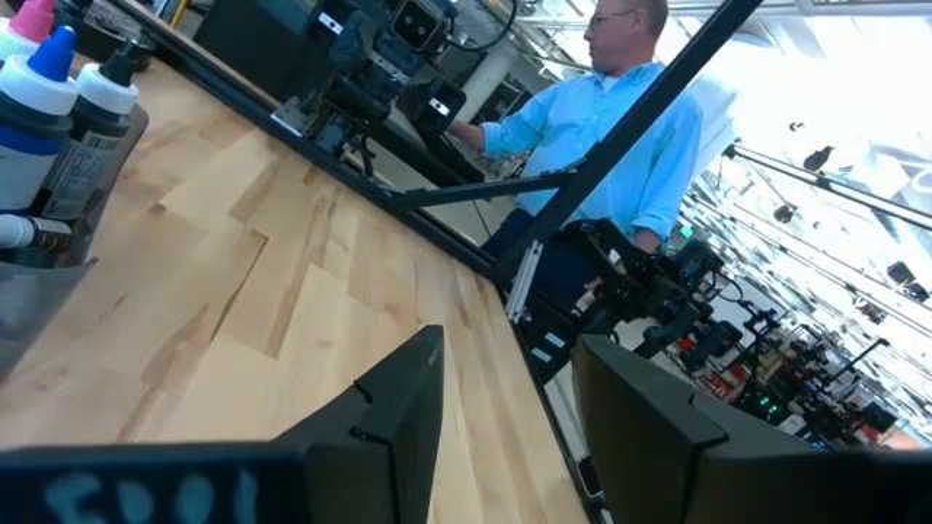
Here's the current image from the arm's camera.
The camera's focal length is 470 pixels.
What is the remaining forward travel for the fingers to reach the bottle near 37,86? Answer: About 105 millimeters, forward only.
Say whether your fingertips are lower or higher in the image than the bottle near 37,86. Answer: The fingertips are lower in the image.
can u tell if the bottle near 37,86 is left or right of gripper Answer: I'm going with left.
